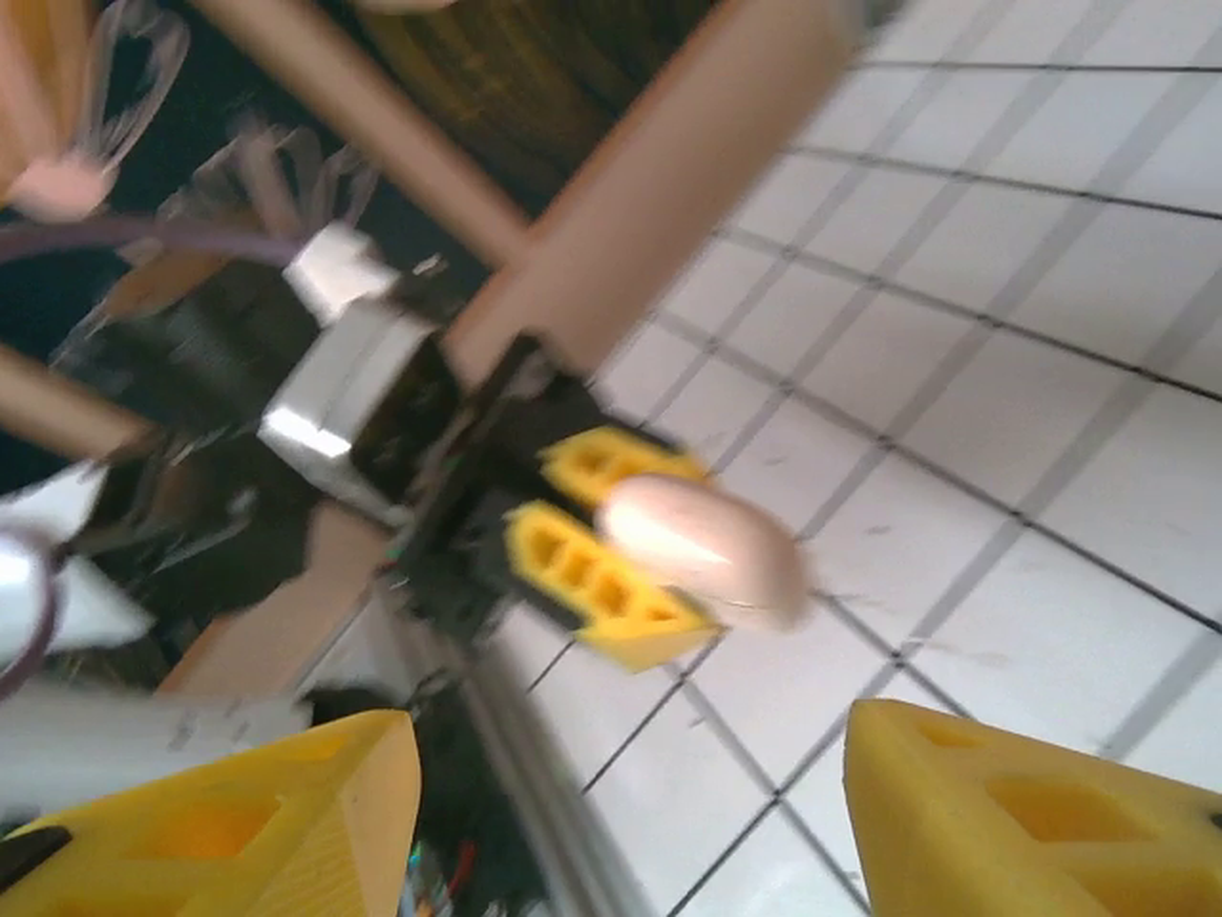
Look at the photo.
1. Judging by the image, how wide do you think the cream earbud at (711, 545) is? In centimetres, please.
About 2.5 centimetres across.
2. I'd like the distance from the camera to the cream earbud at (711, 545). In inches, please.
Somewhere near 6.6 inches.
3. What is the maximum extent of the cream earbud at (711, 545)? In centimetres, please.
Around 5.2 centimetres long.
